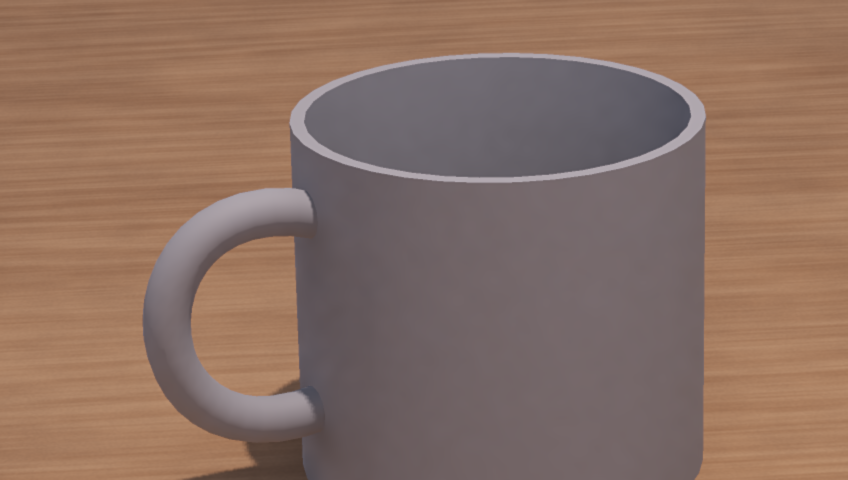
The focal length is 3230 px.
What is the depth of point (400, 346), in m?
0.656
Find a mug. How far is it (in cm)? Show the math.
Position in the image: (472, 276)
Endpoints: (154, 266), (704, 266)
Apparent size = 704 - 154 = 550 px
Real size ≈ 11.5 cm
Depth = focal length · real size / apparent size = 3230 · 11.5 / 550 = 67.5 cm
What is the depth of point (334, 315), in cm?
66.7
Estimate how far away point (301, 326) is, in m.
0.684
